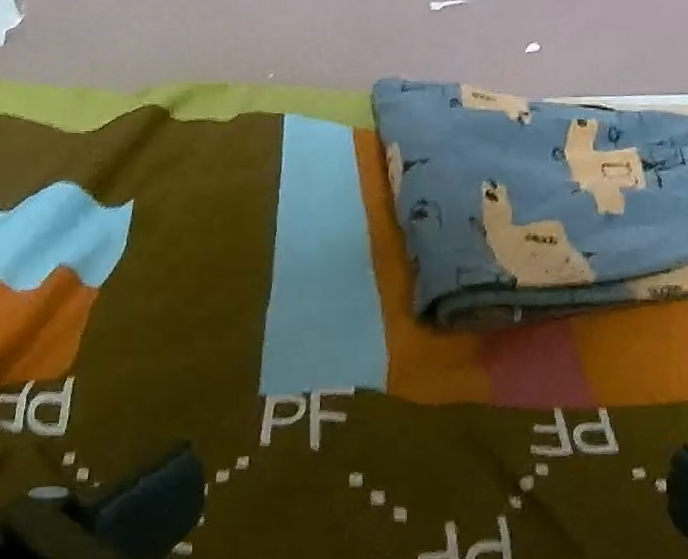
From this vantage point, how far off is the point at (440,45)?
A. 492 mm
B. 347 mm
A
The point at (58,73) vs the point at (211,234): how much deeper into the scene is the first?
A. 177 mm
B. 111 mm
B
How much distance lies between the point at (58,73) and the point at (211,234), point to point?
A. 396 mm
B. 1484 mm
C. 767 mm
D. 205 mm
D
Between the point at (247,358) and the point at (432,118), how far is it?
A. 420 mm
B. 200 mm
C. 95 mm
B
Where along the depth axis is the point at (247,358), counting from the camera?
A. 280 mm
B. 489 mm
A
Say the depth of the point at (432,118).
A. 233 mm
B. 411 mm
B
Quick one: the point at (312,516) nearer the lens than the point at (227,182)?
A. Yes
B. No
A
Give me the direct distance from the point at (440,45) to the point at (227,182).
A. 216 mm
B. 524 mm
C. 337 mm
A
